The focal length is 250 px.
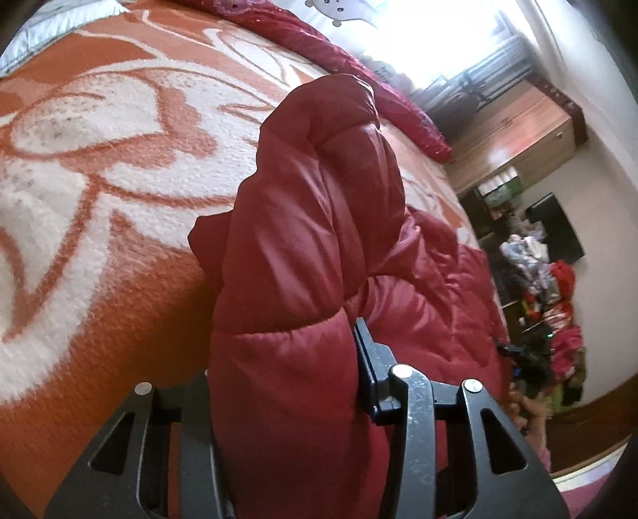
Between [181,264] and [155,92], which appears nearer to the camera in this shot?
[181,264]

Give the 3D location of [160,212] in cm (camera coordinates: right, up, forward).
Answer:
(-12.0, 4.0, 17.4)

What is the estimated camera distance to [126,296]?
0.13m

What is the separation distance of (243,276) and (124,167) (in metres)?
0.19

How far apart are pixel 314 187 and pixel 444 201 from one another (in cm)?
91.9

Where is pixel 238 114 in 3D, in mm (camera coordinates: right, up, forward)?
(-100, 214, 304)

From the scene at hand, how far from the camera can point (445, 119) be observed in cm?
183.3

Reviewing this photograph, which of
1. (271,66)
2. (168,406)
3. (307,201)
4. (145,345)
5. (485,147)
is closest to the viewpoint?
(168,406)

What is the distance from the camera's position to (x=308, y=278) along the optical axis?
0.08 m

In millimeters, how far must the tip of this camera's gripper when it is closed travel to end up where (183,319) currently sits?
87

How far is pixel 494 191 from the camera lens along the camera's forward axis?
1630mm

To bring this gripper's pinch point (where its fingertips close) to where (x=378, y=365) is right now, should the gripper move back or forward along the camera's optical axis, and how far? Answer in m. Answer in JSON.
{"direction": "back", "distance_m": 0.050}

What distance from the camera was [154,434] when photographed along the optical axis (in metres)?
0.05

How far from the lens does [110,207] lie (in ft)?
0.47

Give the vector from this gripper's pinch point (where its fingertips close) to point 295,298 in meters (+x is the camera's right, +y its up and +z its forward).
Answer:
(-0.003, 0.023, -0.056)

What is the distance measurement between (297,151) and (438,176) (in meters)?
1.16

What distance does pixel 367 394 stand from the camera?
0.238ft

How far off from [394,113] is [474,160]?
1518mm

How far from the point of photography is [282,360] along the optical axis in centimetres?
6.6

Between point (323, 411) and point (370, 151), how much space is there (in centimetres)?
12.6

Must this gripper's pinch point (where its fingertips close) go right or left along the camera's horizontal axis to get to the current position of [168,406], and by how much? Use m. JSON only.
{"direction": "left", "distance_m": 0.045}

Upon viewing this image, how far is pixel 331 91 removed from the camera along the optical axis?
12.2 cm

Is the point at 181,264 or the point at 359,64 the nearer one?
the point at 181,264

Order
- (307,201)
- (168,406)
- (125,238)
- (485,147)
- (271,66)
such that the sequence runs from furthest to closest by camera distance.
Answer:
1. (485,147)
2. (271,66)
3. (125,238)
4. (307,201)
5. (168,406)

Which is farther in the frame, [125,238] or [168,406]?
[125,238]

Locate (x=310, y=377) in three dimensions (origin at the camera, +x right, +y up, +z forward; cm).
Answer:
(0.1, -3.5, 6.7)
